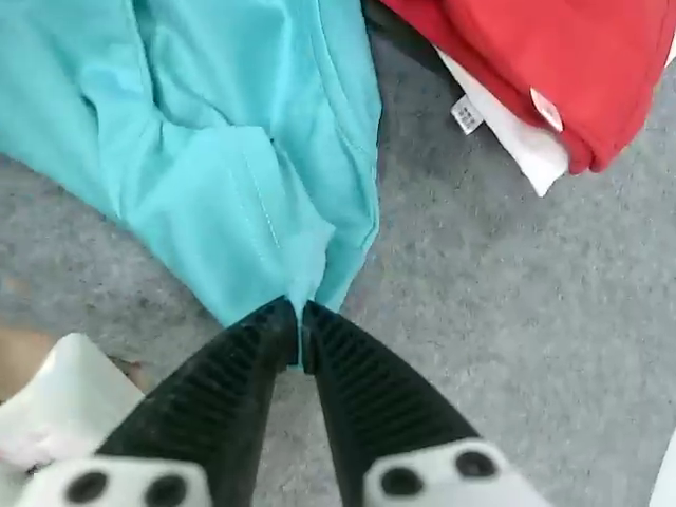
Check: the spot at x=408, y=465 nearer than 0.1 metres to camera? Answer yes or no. Yes.
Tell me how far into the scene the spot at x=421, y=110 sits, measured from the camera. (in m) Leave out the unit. 0.246
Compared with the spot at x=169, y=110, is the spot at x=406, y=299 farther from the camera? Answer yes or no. Yes.
